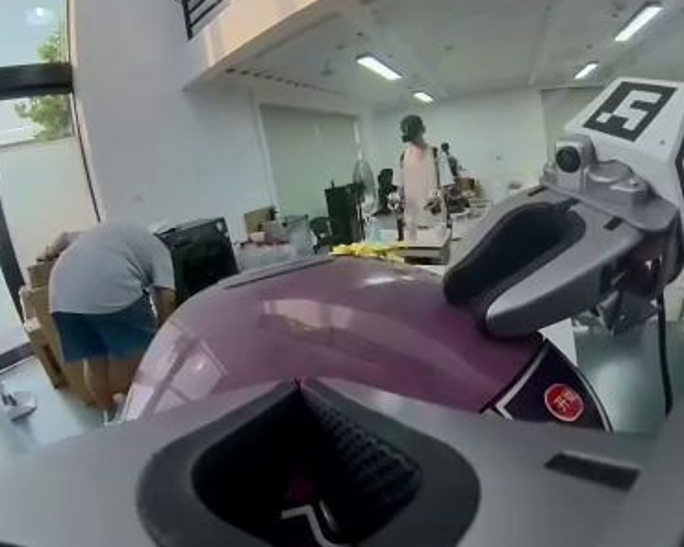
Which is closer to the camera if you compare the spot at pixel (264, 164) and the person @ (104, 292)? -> The person @ (104, 292) is closest.
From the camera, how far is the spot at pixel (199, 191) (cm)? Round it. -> I'd say 295 centimeters.
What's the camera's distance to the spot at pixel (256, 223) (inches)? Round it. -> I'd estimate 148 inches.
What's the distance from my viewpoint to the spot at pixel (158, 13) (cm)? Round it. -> That's 199 centimeters.
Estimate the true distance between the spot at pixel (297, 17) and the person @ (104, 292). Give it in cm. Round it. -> Around 243 centimeters.
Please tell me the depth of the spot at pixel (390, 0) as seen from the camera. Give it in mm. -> About 1991 millimeters.
